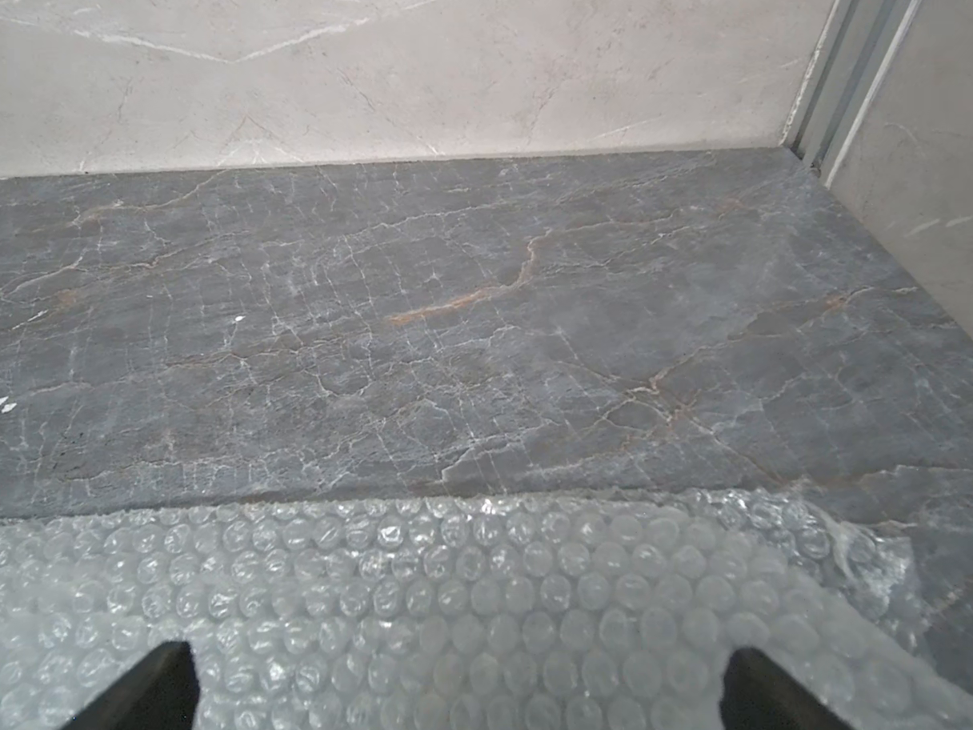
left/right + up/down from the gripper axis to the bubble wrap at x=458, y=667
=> left: 0.5 cm, down: 6.7 cm
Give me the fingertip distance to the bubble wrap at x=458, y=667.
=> 8.3 cm
